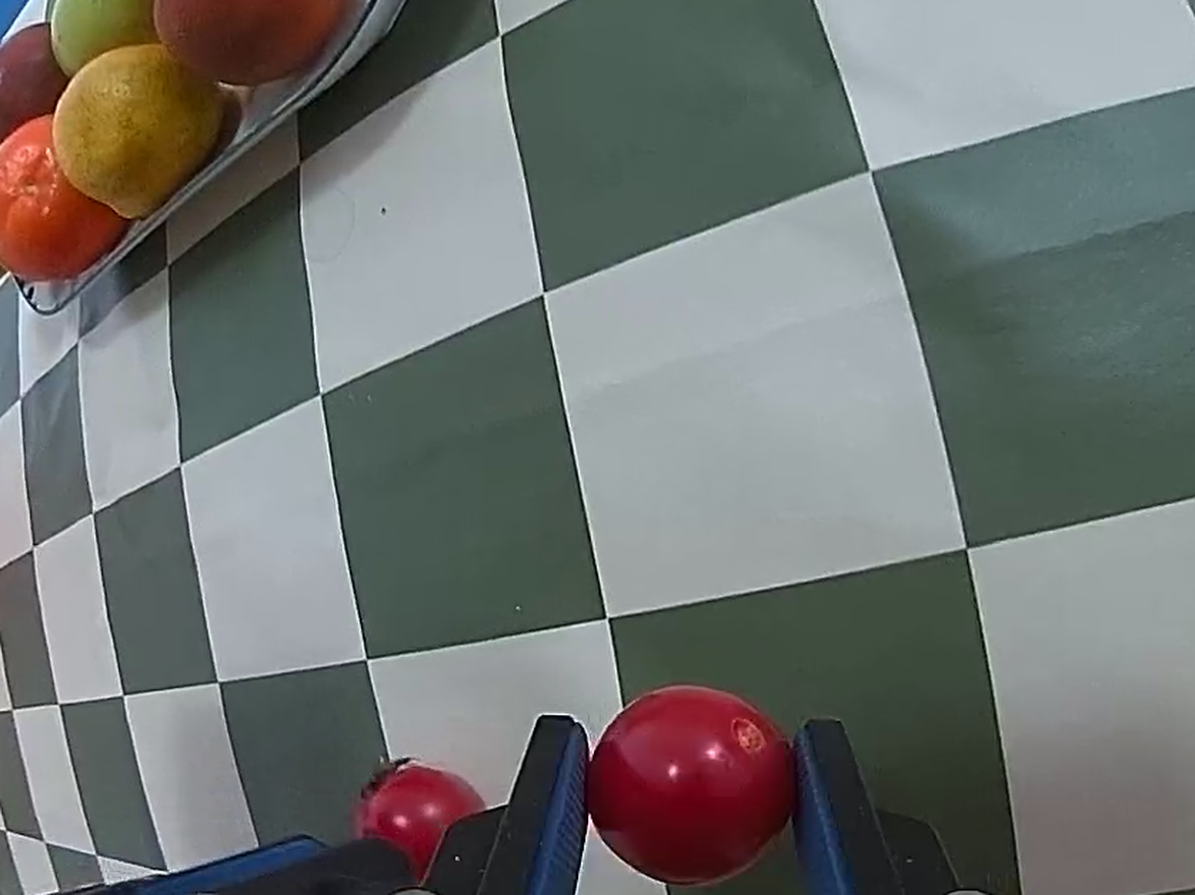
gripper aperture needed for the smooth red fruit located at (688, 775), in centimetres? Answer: 2.8 cm
